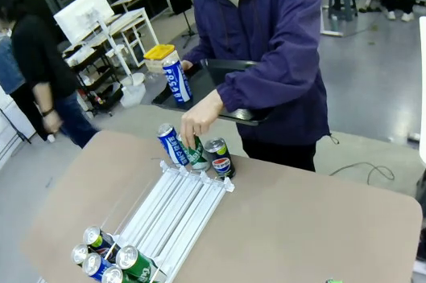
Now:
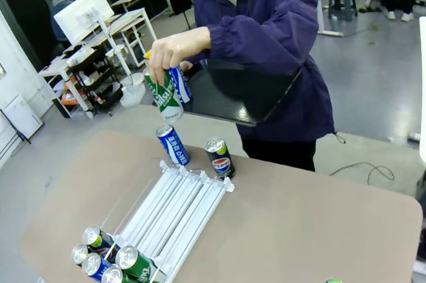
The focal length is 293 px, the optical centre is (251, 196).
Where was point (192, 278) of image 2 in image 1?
[193, 278]
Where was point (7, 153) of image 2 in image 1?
[7, 154]
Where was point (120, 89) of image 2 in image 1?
[120, 89]
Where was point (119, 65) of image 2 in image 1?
[119, 65]
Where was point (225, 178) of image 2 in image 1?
[226, 178]
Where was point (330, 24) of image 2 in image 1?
[330, 24]
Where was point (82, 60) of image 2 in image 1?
[82, 60]
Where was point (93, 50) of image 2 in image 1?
[93, 50]
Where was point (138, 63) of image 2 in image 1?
[138, 63]
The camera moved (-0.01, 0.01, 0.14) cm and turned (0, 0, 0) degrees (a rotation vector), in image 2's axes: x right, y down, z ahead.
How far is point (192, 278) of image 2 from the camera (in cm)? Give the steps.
In image 1: (193, 278)
Lens distortion: small
Corrected for the turn = (193, 278) rotated by (0, 0, 0) degrees = (193, 278)
Parallax in x = 193 - 192 = 1 px, too small to triangulate
Estimated depth: about 63.2 cm
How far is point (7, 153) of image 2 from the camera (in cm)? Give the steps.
In image 1: (7, 154)
Lens distortion: too large to triangulate
Estimated depth: about 300.4 cm
